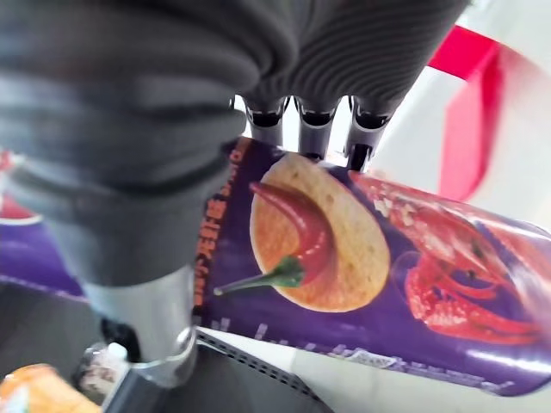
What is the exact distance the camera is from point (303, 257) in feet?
0.26

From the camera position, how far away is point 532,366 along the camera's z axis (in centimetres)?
8.2

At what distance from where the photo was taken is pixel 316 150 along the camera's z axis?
130 millimetres

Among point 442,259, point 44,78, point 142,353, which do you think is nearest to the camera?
point 44,78

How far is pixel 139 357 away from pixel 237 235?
39 mm

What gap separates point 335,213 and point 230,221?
0.113ft

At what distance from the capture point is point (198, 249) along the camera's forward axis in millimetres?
77

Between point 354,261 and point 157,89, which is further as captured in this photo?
point 354,261

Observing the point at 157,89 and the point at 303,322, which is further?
the point at 303,322

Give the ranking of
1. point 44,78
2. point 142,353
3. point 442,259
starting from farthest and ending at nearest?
point 442,259 → point 142,353 → point 44,78

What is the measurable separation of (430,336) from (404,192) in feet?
0.16

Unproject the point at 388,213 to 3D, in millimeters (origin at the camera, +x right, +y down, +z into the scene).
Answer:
(41, -1, 89)

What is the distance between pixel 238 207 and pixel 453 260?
0.239ft

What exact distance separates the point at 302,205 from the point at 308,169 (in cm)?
1.4

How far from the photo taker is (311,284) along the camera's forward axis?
79mm

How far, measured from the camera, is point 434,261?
8.6cm

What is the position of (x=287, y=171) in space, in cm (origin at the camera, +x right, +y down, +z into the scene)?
(0.7, -1.5, 8.8)

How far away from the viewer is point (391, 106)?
8.9cm

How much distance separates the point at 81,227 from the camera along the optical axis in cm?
4.7

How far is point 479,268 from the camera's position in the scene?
87 millimetres

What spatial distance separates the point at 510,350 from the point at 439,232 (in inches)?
1.64

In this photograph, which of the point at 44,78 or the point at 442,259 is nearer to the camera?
the point at 44,78

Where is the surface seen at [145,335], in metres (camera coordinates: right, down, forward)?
(-0.029, 0.028, 0.062)
